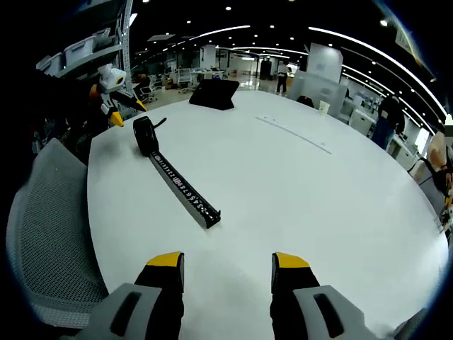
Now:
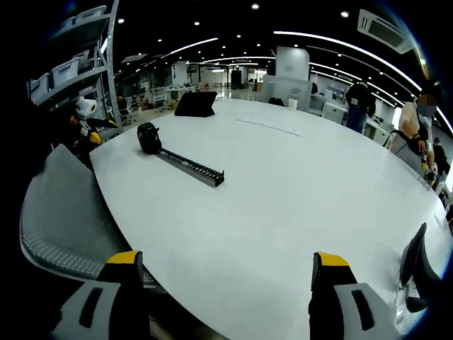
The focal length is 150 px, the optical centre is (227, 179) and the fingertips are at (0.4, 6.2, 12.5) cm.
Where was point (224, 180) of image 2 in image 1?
[219, 220]
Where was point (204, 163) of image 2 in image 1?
[199, 190]
